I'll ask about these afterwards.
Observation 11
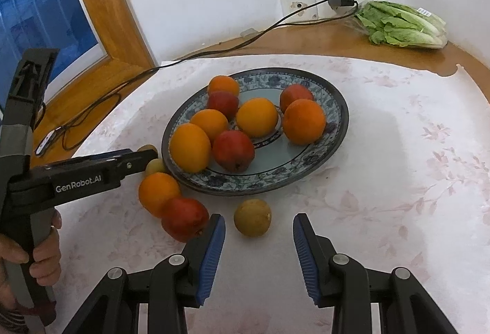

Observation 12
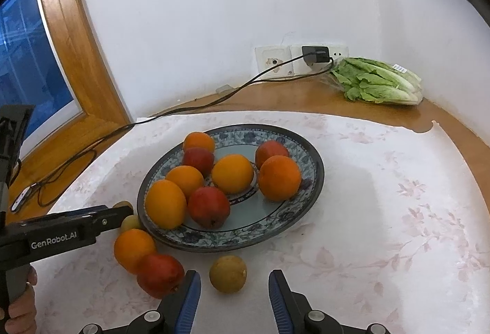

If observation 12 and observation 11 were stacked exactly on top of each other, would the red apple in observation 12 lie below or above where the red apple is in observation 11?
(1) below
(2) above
1
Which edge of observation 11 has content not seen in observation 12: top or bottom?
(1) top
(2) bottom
2
